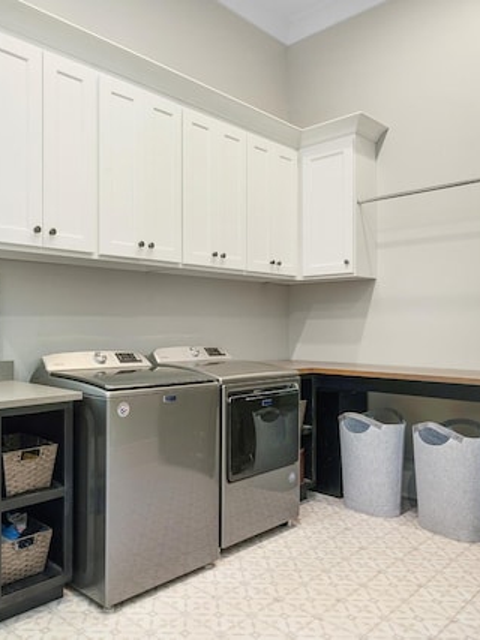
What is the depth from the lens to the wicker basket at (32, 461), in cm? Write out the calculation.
Edges: (16, 433), (16, 496)
True size across the line of sight ≈ 25.6 cm
Apparent size = 496 − 433 = 63 px
Focal length ≈ 540 px
Distance = focal length × true size / apparent size = 540 × 25.6 / 63 = 219.4 cm
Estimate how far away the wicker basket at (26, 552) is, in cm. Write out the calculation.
Edges: (51, 528), (2, 586)
True size across the line of sight ≈ 31.2 cm
Apparent size = √((51 − 2)² + (586 − 528)²) = 76 px
Distance = focal length × true size / apparent size = 540 × 31.2 / 76 = 221.7 cm
